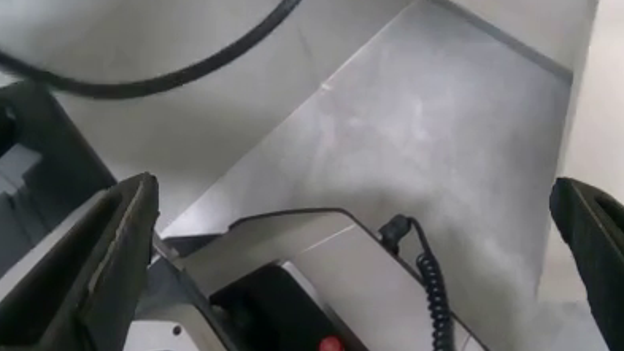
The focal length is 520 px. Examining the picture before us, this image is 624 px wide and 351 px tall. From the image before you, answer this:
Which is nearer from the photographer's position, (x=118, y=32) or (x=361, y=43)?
(x=118, y=32)

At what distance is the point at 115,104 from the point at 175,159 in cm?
16.7

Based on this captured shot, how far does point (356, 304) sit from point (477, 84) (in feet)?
1.695

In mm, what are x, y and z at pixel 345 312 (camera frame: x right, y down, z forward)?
(37, 153, 575)

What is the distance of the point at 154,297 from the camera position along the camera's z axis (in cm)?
42.9

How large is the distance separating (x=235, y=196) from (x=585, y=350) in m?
0.658

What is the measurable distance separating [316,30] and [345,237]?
434 millimetres

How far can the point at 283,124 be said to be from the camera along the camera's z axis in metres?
1.037

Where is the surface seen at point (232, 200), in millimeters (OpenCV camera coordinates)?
(-157, 52, 1035)

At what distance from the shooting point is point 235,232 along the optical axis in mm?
665

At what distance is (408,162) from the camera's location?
0.909 meters

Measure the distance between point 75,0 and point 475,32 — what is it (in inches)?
25.78

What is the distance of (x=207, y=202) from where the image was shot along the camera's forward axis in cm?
105.3

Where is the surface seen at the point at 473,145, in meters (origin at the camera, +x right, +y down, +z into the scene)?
(0.274, -0.050, 0.880)

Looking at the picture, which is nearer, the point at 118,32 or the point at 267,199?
the point at 118,32

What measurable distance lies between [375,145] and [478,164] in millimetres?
187

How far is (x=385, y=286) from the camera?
0.569 m

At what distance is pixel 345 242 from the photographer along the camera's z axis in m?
0.602

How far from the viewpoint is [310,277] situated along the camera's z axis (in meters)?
0.603

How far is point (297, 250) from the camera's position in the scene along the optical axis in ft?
2.030

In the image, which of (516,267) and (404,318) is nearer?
(404,318)
